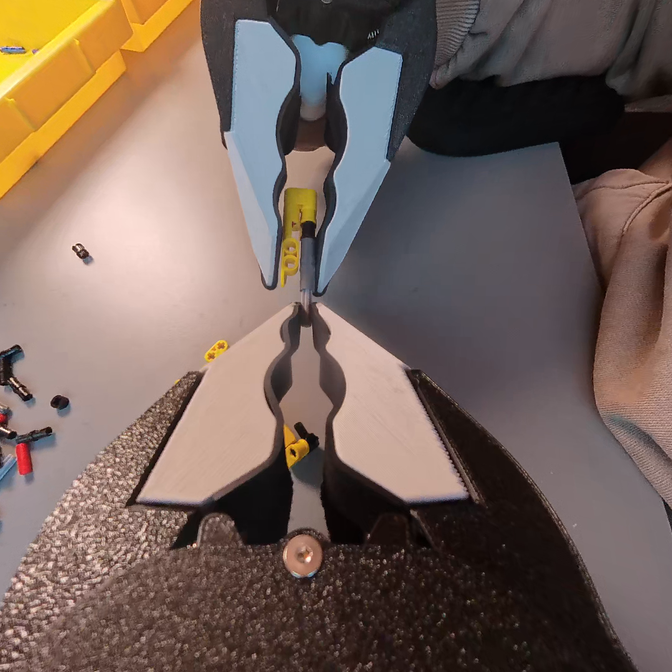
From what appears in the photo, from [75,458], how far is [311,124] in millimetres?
220

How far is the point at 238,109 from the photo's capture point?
0.439ft

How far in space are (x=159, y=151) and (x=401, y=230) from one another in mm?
206

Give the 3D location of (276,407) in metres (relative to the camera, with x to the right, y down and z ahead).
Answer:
(-0.017, 0.020, 0.089)

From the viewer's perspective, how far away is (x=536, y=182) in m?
0.255

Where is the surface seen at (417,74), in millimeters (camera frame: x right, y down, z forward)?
(32, -107, 144)

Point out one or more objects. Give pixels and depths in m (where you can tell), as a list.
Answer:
- small yellow-and-black assembly [298,446]: 0.157 m
- yellow link [216,350]
- grey table [155,211]: 0.238 m
- thin dark grey axle [307,262]: 0.149 m

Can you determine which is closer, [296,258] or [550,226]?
[296,258]

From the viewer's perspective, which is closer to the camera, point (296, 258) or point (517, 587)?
point (517, 587)

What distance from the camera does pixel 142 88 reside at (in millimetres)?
304

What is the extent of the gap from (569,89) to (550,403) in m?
0.238

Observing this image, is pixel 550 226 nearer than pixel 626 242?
No

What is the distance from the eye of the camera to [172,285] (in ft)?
0.691

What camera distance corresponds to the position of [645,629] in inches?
5.59

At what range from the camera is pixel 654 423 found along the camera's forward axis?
149mm

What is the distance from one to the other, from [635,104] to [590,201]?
0.117 metres

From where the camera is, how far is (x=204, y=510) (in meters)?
0.060

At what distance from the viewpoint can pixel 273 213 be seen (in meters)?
0.140
